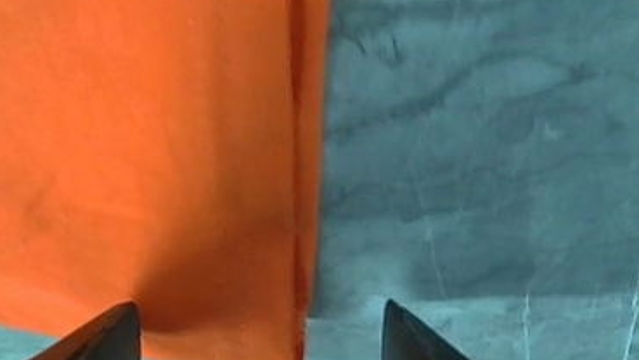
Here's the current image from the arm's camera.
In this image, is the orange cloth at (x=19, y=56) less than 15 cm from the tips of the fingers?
Yes.
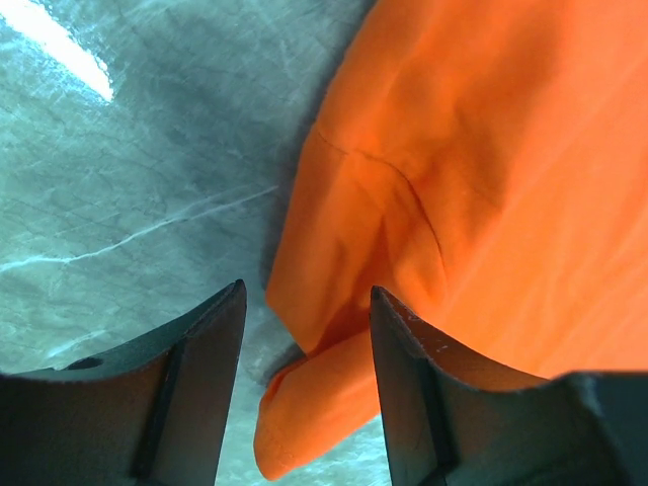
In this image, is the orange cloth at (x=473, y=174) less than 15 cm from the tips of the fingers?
Yes.
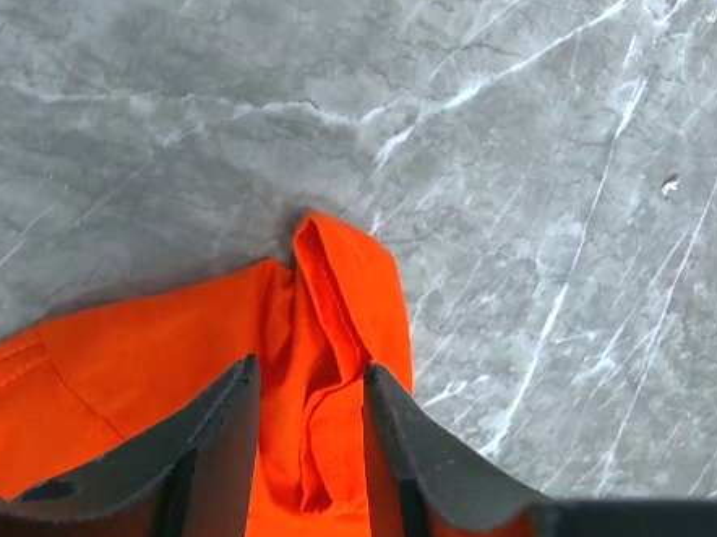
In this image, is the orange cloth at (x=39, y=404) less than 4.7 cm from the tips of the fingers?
No.
